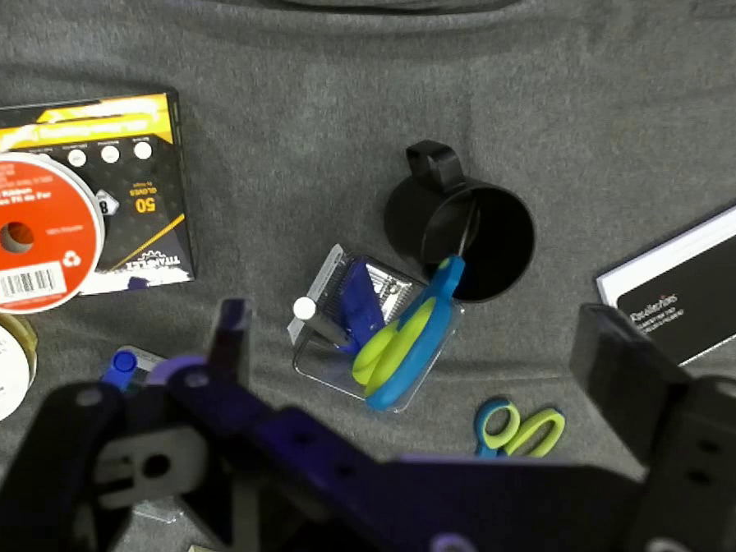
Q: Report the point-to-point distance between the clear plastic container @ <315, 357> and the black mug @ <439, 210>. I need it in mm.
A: 187 mm
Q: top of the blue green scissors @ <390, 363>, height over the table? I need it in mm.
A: 142 mm
